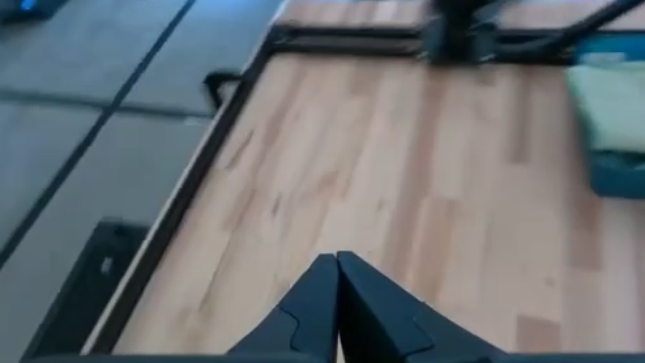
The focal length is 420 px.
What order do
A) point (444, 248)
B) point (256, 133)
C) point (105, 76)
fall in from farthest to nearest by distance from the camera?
point (105, 76), point (256, 133), point (444, 248)

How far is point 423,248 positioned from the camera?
0.573 meters

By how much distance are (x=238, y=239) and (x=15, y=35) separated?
3.322 metres

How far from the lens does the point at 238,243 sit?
0.621 meters

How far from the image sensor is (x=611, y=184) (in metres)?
0.554

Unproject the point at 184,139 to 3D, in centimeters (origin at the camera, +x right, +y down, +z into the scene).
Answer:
(-66.4, -20.2, 199.6)

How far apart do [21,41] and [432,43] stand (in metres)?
3.232

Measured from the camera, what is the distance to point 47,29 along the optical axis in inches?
114.77

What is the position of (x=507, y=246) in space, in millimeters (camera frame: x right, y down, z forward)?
(237, 84, 558)

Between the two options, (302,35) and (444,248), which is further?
(302,35)

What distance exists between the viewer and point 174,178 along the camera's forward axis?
1.852 metres

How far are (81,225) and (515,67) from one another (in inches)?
69.57

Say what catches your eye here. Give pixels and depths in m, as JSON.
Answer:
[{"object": "bin", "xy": [643, 176], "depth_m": 0.533}]

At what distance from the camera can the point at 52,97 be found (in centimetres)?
240.3

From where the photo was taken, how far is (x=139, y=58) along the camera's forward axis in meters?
2.494

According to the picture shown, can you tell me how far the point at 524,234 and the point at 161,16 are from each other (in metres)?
2.804

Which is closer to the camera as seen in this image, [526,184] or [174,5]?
[526,184]

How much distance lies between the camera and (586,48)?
26.43 inches
